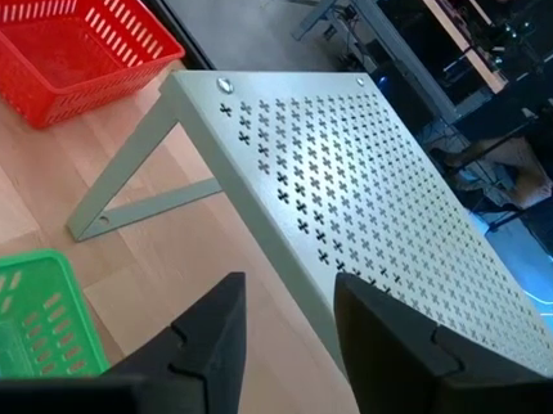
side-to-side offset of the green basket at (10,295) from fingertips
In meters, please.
0.137 m left

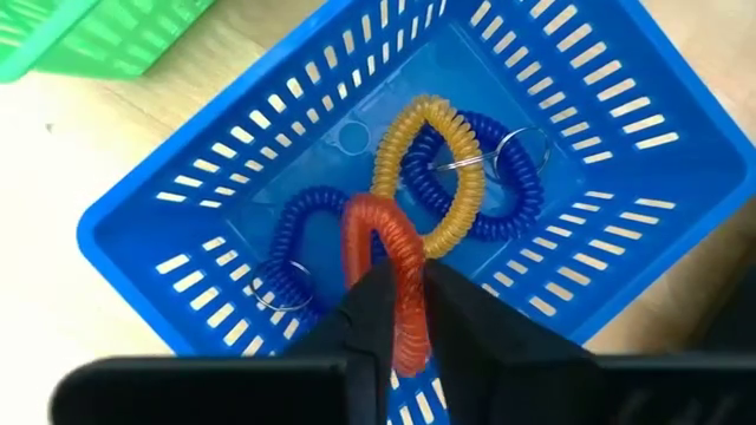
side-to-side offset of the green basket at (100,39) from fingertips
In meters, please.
0.092 m left

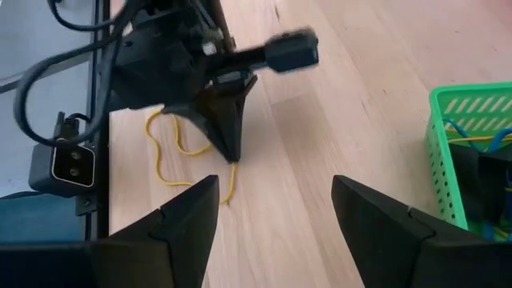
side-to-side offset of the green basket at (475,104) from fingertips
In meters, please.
0.143 m right

